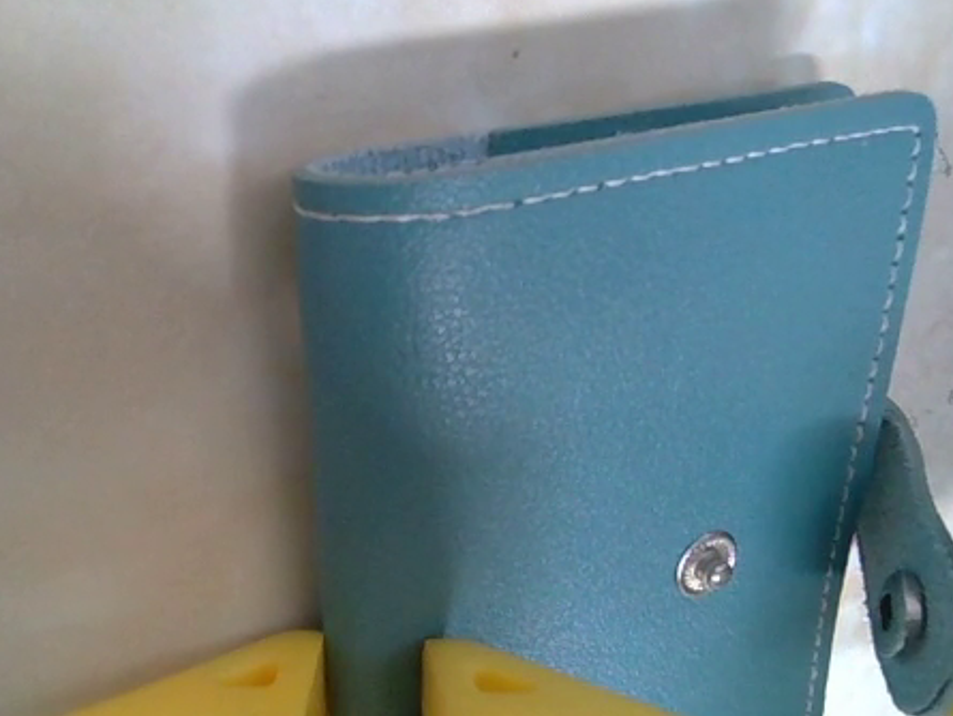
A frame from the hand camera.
Prompt: Tell the distance of the fingers tips to the silver snap stud at column 707, row 564.
A. 84 mm B. 43 mm C. 164 mm
Response: B

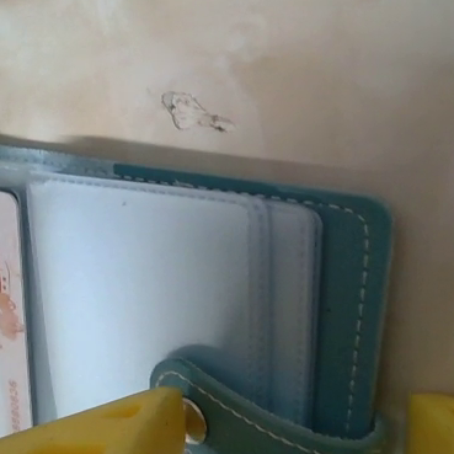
Prompt: Tell the distance of the fingers tips to the wallet.
A. 117 mm B. 26 mm C. 55 mm D. 12 mm
Response: C

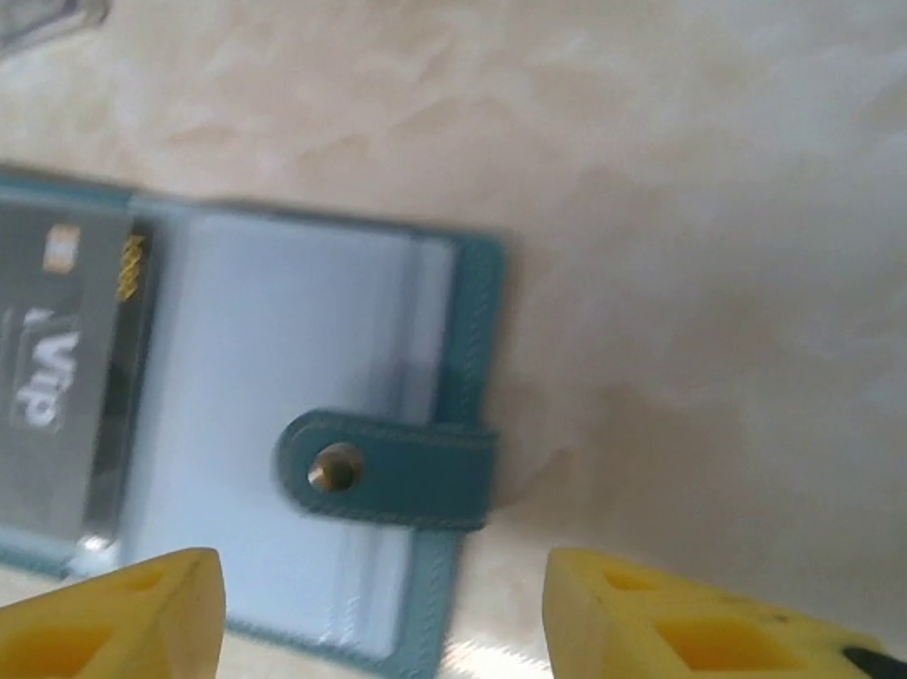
Prompt: Tell the distance of the fingers tips to the grey VIP card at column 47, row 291.
A. 225 mm B. 394 mm C. 128 mm
Response: C

